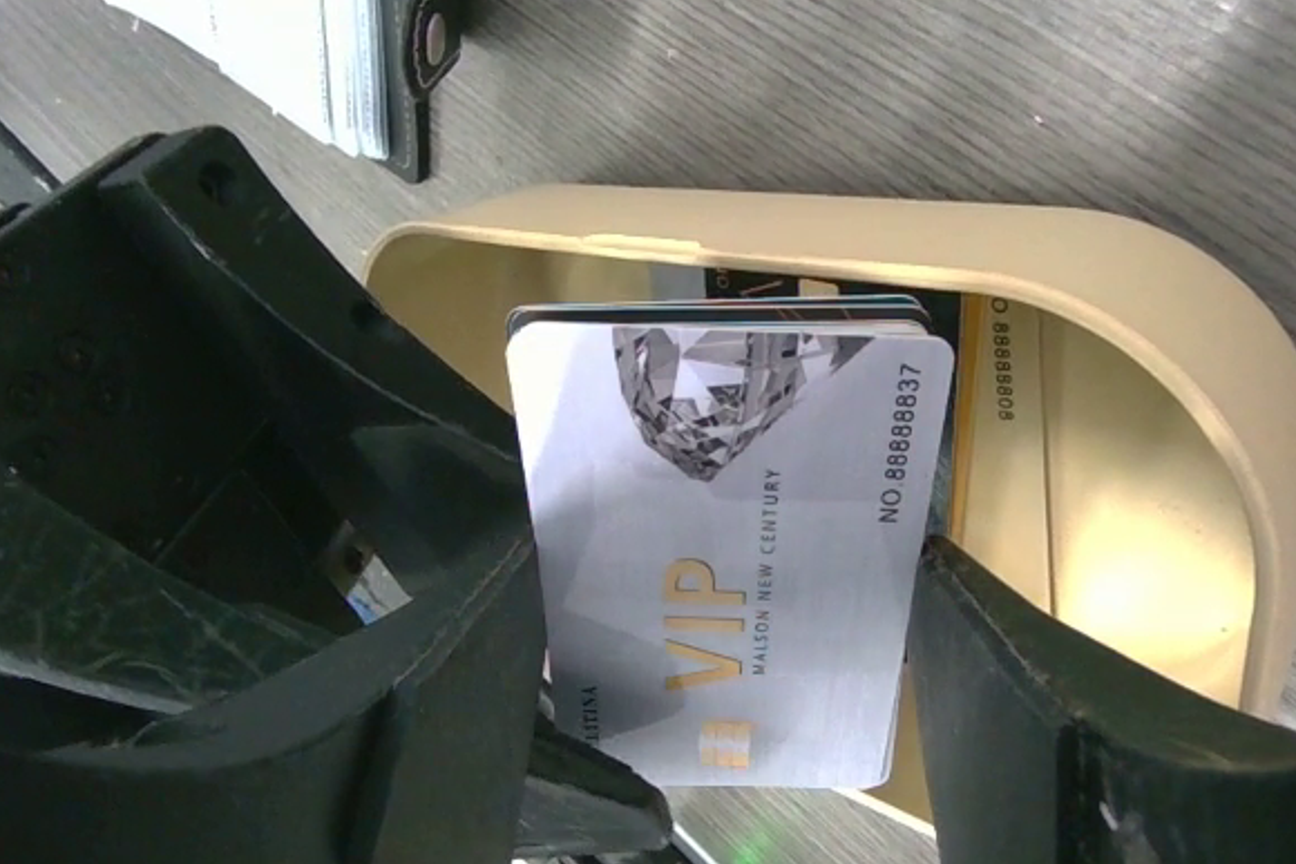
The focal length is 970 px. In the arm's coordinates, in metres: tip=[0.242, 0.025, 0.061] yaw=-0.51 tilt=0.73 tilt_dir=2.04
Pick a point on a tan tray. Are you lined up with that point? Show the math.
Tan tray: pixel (1147, 291)
Spot straight below the gripper: (724, 555)
Offset right in the image ≈ 0.048 m
Offset up in the image ≈ 0.046 m
Image right, in the arm's axes = (cos(yaw), sin(yaw)) = (cos(-0.51), sin(-0.51)) = (0.873, -0.488)
Image up, in the arm's axes = (-sin(yaw), cos(yaw)) = (0.488, 0.873)
Move = offset right * image right + offset up * image up = 0.048 * (0.873, -0.488) + 0.046 * (0.488, 0.873) = (0.064, 0.017) m
New position = tip + move = (0.242, 0.025) + (0.064, 0.017) = (0.306, 0.042) m
Distance to move = sqrt(0.064^2 + 0.017^2) = 0.066 m
Lined up (within 0.02 m)? 0.066 >= 0.02, so no
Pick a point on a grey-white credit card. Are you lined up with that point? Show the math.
Grey-white credit card: pixel (725, 438)
Spot straight below the gripper: (724, 555)
Offset right in the image ≈ 0.008 m
Offset up in the image ≈ 0.027 m
Image right, in the arm's axes = (cos(yaw), sin(yaw)) = (cos(-0.51), sin(-0.51)) = (0.873, -0.488)
Image up, in the arm's axes = (-sin(yaw), cos(yaw)) = (0.488, 0.873)
Move = offset right * image right + offset up * image up = 0.008 * (0.873, -0.488) + 0.027 * (0.488, 0.873) = (0.020, 0.020) m
New position = tip + move = (0.242, 0.025) + (0.020, 0.020) = (0.262, 0.045) m
Distance to move = sqrt(0.020^2 + 0.020^2) = 0.028 m
Lined up (within 0.02 m)? 0.028 >= 0.02, so no
